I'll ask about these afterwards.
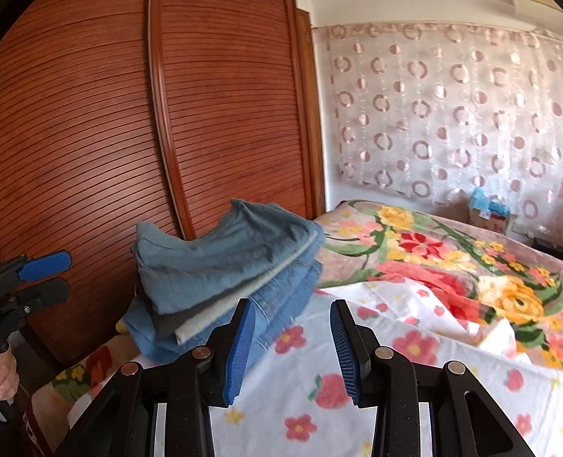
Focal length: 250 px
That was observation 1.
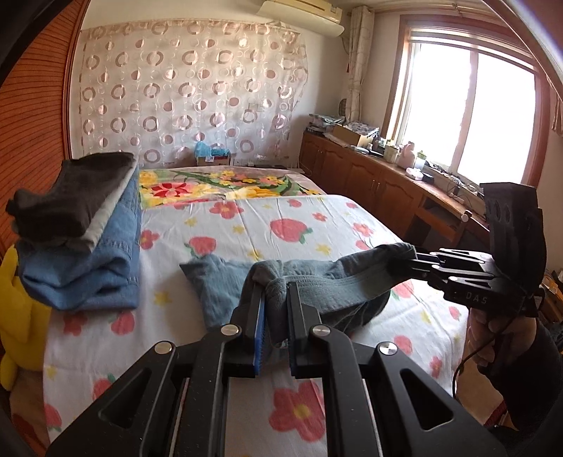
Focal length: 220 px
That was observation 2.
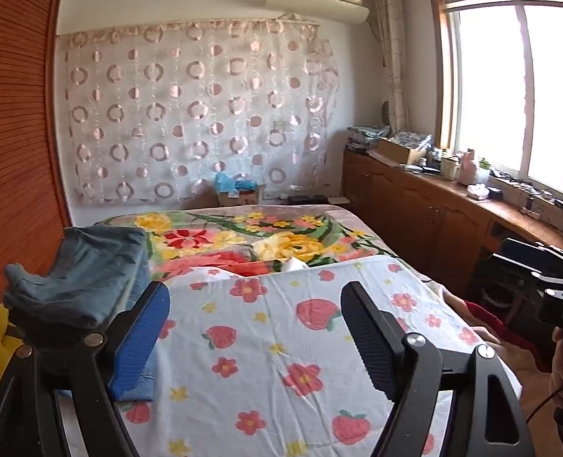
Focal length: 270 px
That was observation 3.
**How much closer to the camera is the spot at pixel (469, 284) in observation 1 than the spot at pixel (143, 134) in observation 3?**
41.1 inches.

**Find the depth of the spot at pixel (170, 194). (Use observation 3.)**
77.3 inches.

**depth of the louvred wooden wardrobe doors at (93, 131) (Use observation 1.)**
22.2 inches.

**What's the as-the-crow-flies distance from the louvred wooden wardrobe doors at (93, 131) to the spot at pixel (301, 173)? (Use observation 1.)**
37.8 inches.

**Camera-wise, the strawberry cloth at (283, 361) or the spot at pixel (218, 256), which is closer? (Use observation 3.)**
The strawberry cloth at (283, 361).

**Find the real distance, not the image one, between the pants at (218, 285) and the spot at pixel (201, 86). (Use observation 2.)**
75.2 inches.

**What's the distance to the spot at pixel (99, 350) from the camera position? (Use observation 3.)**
2.5 inches.

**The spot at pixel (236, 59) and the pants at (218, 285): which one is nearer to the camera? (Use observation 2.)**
The pants at (218, 285).

